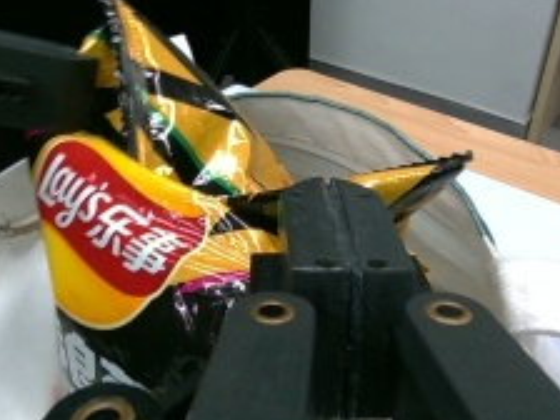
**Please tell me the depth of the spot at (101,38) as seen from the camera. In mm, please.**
roughly 162 mm

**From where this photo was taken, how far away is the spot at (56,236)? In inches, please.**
roughly 5.7 in

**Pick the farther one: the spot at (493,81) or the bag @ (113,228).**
the spot at (493,81)

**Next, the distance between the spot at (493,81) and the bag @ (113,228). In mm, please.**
roughly 1480 mm

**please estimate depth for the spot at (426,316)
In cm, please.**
roughly 7.2 cm

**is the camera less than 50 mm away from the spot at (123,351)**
no

